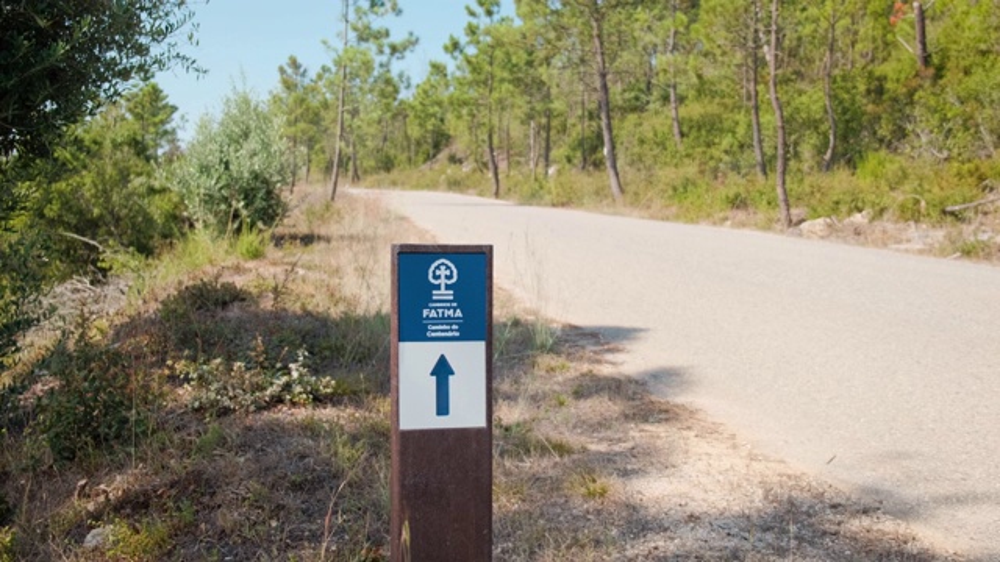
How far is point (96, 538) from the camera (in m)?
3.619
